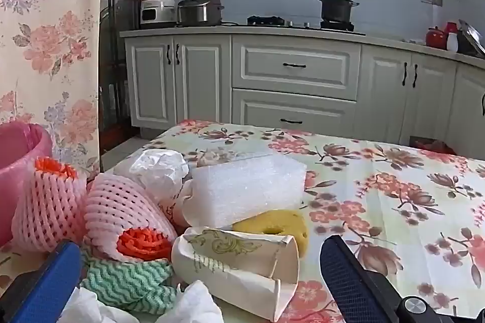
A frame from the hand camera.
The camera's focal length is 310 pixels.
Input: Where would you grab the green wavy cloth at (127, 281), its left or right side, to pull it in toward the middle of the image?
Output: Right.
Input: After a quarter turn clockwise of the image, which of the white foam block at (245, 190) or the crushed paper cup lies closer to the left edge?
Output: The crushed paper cup.
